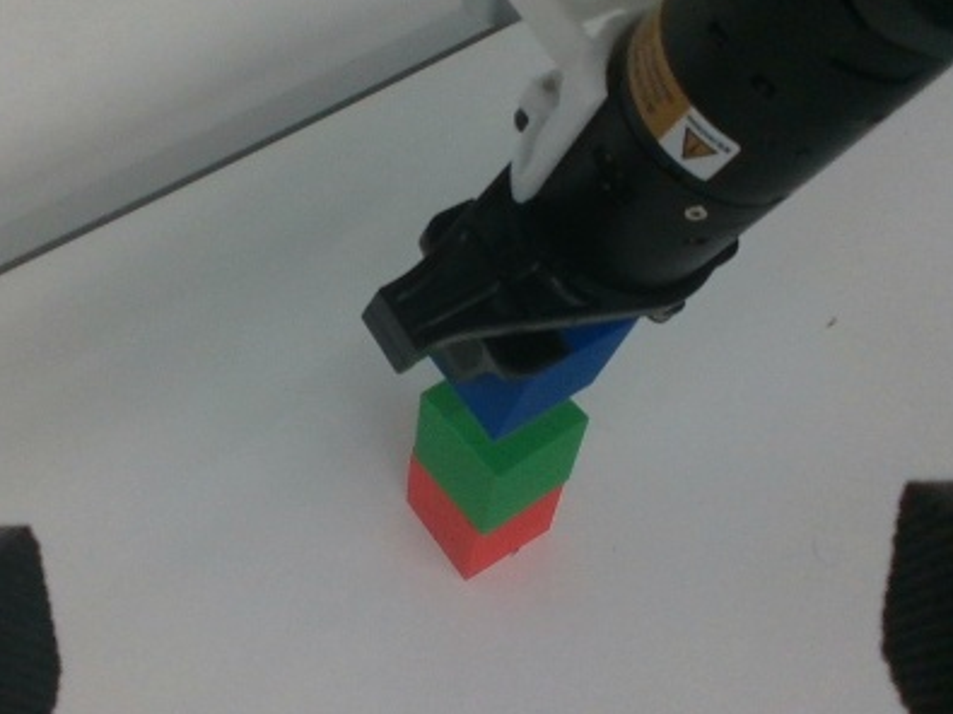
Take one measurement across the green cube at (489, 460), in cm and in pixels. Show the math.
True size ≈ 6.7 cm
Edges: (416, 449), (568, 473)
Apparent size = √((568 - 416)² + (473 - 449)²) = 154 px
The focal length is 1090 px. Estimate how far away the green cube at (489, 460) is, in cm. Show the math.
Depth = focal length × true size / apparent size = 1090 × 6.7 / 154 = 47.4 cm
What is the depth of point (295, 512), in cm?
52.2
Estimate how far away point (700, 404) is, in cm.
57.6
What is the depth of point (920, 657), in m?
0.086
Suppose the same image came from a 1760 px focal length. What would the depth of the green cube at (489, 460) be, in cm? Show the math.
Depth = focal length × true size / apparent size = 1760 × 6.7 / 154 = 76.6 cm
